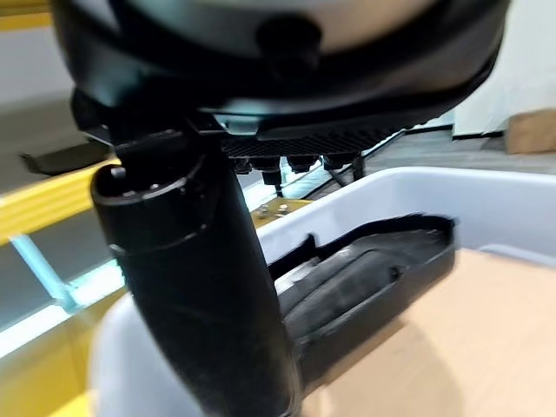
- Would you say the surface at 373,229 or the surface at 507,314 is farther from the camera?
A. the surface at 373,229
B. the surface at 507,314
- A.
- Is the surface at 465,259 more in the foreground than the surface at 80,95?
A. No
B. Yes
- A.
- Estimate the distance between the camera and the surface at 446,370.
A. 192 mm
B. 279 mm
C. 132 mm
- A.
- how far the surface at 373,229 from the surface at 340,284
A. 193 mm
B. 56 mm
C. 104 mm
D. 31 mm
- C.
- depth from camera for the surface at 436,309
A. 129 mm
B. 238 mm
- B.
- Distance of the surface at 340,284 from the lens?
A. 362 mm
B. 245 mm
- B.
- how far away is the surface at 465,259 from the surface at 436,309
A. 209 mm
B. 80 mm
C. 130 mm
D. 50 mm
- B.
